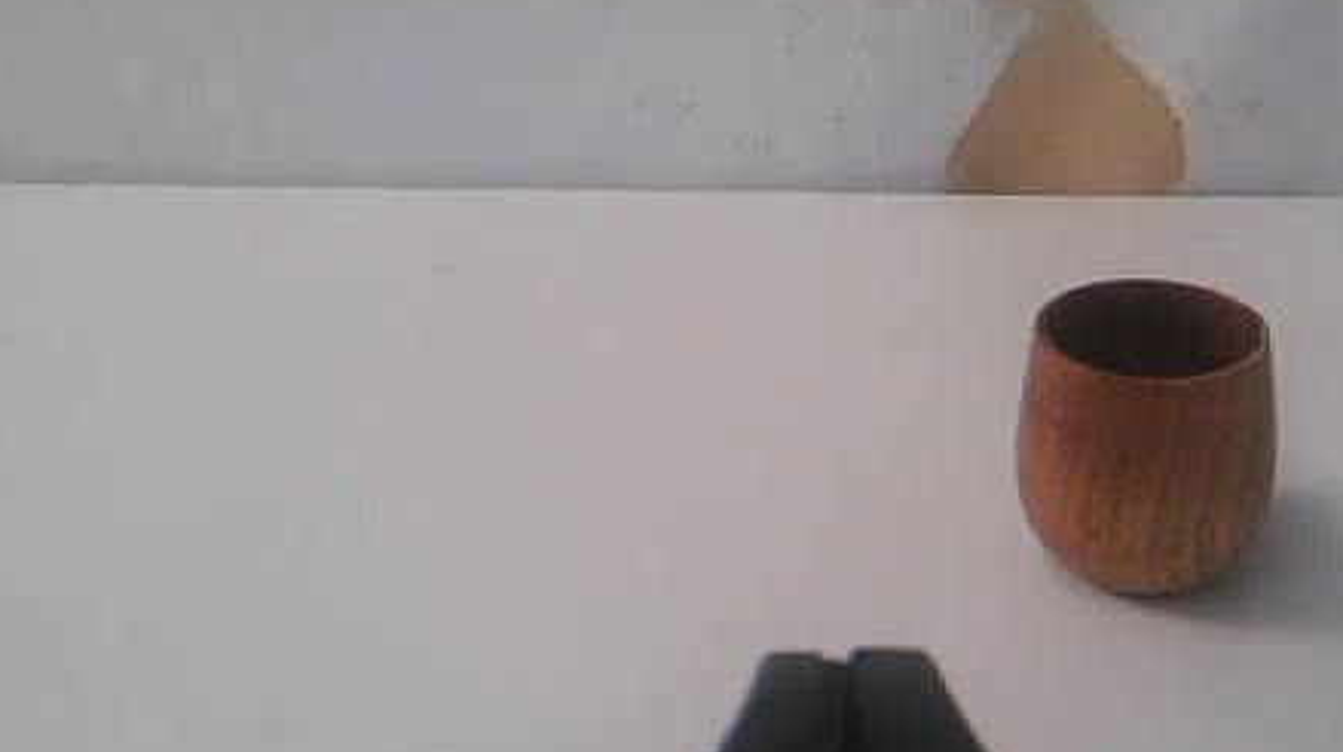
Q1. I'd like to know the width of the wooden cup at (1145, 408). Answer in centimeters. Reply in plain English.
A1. In reality, the wooden cup at (1145, 408) is 7.1 cm wide.

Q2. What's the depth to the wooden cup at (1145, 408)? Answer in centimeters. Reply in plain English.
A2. In this image, the depth of the wooden cup at (1145, 408) is roughly 41.0 cm.

